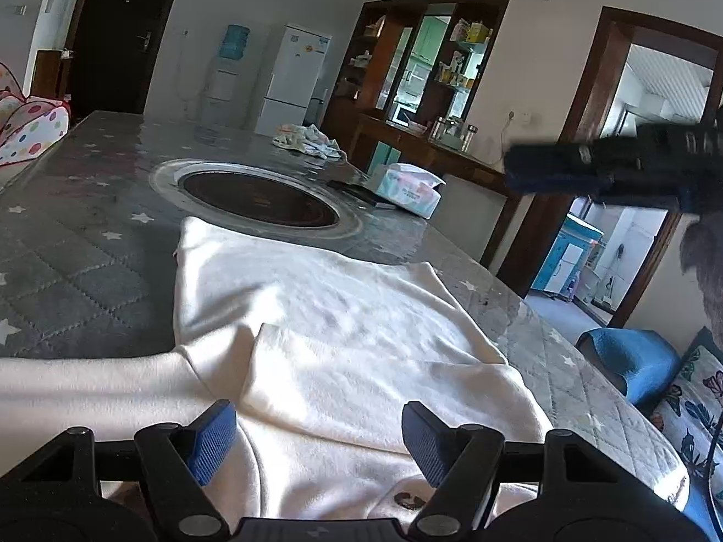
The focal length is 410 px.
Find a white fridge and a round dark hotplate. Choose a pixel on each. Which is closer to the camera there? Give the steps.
White fridge: at (296, 53), depth ≈ 351.6 cm
Round dark hotplate: at (263, 199), depth ≈ 57.2 cm
Depths: 57.2 < 351.6
Answer: round dark hotplate
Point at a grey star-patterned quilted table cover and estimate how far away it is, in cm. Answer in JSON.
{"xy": [64, 266], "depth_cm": 27.7}
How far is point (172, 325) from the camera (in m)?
0.264
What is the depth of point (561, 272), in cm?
286.7
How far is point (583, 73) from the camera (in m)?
1.669
